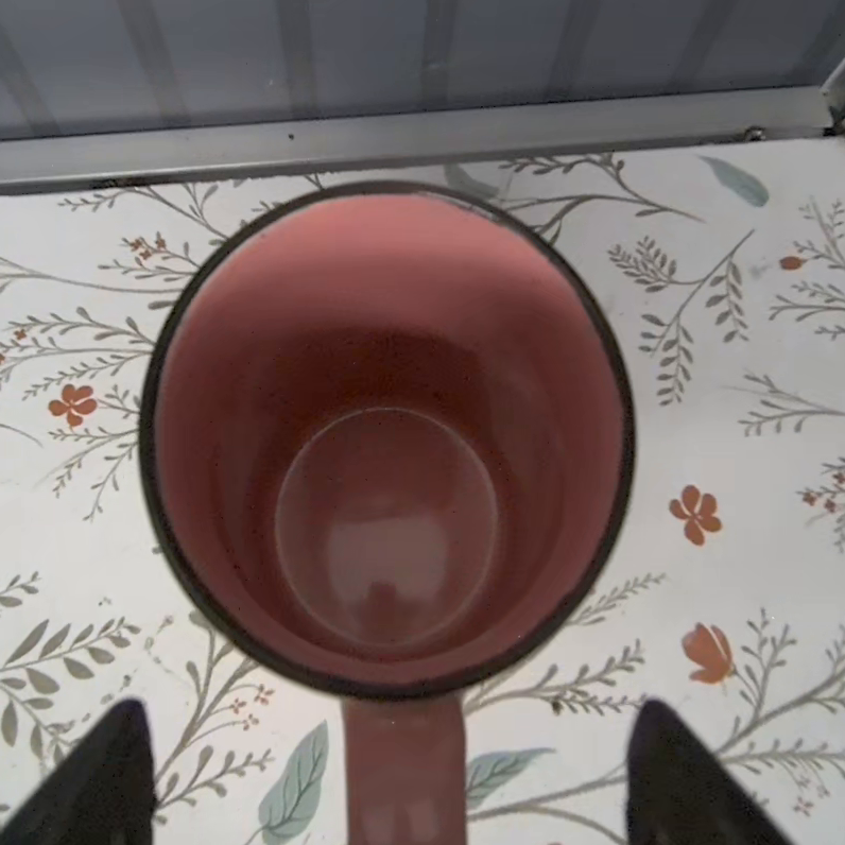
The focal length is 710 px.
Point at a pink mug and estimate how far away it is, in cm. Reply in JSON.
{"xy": [347, 288], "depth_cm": 15.9}
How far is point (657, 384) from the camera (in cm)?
24.6
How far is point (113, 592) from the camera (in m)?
0.218
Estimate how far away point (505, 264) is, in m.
0.142
